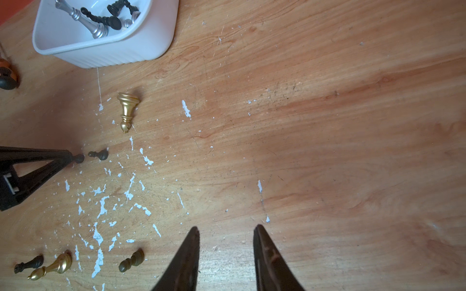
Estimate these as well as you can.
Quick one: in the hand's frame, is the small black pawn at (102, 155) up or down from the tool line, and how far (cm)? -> The gripper should go 4.7 centimeters down.
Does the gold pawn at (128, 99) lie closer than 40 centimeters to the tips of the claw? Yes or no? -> yes
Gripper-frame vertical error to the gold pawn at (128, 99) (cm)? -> You'd move 3.2 centimeters up.
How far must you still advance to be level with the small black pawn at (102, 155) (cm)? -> 16.1 centimeters or so.
